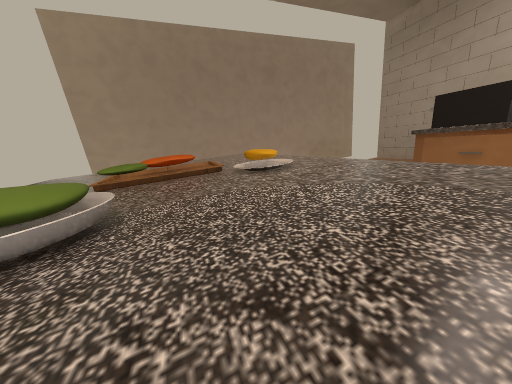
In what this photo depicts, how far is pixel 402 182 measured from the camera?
0.417 m

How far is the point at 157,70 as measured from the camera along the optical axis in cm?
456.5

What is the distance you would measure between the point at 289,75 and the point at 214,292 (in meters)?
6.992

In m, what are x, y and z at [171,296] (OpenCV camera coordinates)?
(-0.076, 0.094, 0.167)

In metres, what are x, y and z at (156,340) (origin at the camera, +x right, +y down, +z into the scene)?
(-0.070, 0.104, 0.129)

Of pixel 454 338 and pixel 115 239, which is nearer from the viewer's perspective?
pixel 454 338

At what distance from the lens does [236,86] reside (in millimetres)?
5360

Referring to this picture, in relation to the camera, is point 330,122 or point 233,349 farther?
point 330,122

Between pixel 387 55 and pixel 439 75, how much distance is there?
1.659 metres

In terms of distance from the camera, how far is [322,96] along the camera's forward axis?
21.495 feet

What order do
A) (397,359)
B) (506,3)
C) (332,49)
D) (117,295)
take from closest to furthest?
(397,359) < (117,295) < (506,3) < (332,49)

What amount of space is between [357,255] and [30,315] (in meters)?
0.309

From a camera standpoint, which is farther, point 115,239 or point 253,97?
point 253,97

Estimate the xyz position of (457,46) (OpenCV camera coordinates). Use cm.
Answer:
(465.5, -336.1, 427.0)

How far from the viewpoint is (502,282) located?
143 mm

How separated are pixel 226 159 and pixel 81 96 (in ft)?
15.808

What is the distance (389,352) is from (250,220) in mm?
223

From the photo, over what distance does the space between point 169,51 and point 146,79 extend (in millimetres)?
908

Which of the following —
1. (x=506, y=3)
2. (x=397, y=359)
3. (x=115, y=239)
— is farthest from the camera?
(x=506, y=3)

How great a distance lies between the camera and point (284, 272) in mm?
180

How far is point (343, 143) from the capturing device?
7.373 metres

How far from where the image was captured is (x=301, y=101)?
20.575ft

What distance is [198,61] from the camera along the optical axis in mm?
4864
